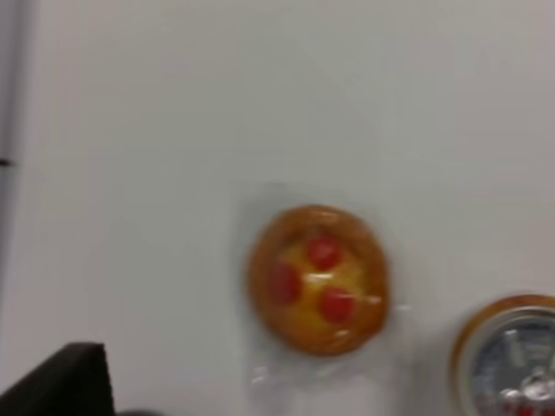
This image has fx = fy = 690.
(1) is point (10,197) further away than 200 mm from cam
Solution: yes
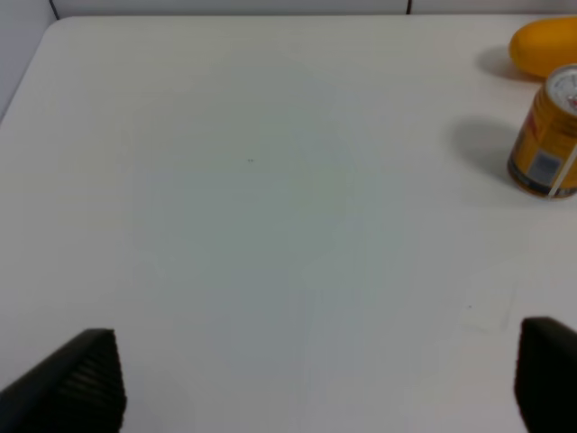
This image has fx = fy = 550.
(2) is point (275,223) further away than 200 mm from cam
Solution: yes
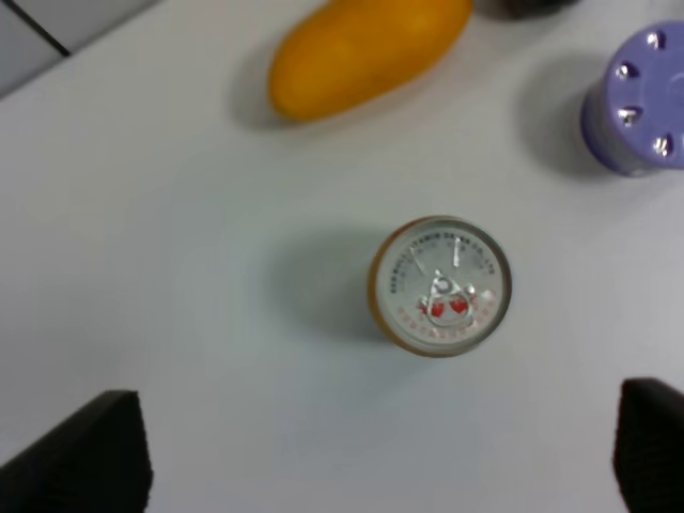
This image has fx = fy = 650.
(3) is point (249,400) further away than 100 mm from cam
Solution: yes
